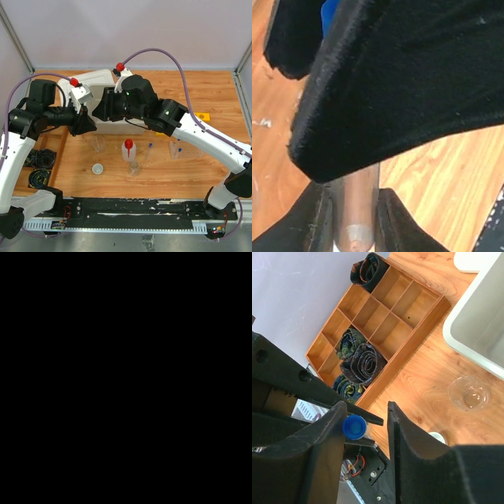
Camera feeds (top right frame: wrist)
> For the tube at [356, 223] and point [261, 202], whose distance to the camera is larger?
point [261, 202]
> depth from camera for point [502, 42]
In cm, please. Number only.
8.1
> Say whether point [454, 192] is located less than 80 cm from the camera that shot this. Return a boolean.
True
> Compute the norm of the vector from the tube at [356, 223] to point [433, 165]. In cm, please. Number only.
33.2
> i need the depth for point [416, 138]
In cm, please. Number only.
9.2
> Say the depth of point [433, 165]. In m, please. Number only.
0.458
